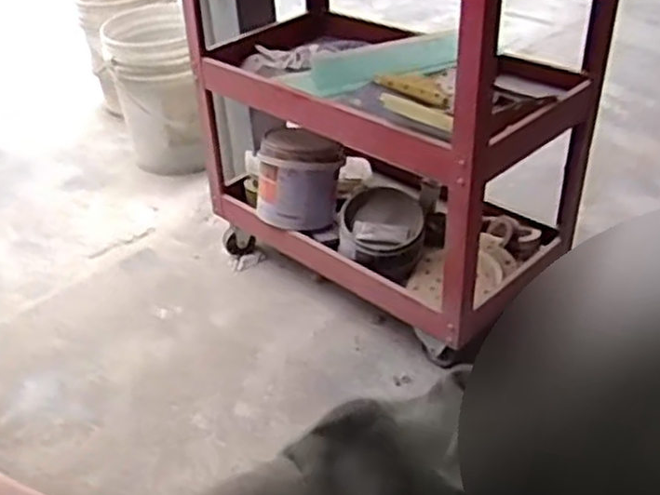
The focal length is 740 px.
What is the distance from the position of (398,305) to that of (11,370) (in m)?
0.732

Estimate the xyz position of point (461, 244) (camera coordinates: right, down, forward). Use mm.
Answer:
(197, -4, 1148)

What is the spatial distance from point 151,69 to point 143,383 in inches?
31.44

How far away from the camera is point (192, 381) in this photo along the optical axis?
4.361 ft

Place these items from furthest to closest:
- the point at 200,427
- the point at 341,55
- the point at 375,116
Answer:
the point at 341,55
the point at 200,427
the point at 375,116

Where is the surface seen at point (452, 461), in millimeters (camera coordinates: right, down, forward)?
(55, 96, 338)

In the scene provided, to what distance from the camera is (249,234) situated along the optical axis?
5.088ft

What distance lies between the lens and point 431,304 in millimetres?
1270

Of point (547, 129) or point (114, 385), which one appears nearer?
point (547, 129)

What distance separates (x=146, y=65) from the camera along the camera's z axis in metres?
1.743

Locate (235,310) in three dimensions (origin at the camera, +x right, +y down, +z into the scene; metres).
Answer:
(-0.190, 0.126, 1.473)

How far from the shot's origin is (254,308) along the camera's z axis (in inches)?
58.16

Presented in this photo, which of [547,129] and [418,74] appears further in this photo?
[418,74]

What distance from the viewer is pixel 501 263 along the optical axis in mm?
1362

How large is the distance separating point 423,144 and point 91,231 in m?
0.965

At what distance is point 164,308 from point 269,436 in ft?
1.347

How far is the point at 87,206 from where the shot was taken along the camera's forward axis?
178.9cm

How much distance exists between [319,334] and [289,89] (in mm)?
469

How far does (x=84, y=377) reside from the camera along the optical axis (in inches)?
52.48

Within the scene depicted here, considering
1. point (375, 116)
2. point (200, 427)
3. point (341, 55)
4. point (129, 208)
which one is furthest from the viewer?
point (129, 208)

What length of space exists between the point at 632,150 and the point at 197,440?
1.207 meters

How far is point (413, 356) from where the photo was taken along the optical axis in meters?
1.329

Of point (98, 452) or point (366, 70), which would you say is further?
point (366, 70)
